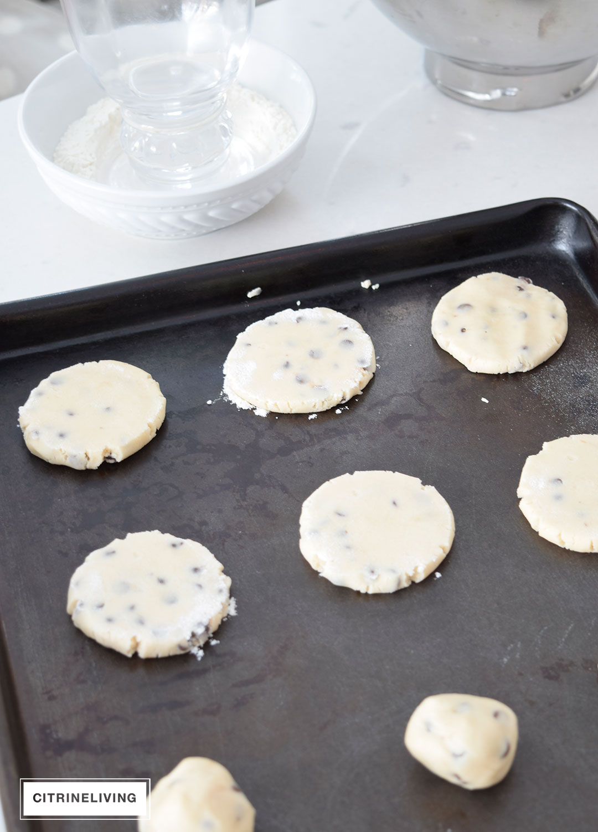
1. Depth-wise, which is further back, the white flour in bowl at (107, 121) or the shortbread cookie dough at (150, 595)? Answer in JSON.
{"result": "white flour in bowl"}
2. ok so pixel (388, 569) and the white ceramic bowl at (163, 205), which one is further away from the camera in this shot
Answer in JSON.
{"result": "white ceramic bowl at (163, 205)"}
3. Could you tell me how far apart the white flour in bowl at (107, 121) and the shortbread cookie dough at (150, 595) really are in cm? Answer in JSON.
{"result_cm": 29.1}
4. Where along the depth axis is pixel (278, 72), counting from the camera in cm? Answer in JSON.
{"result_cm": 68.3}
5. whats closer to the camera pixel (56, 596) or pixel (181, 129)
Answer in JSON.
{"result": "pixel (56, 596)"}
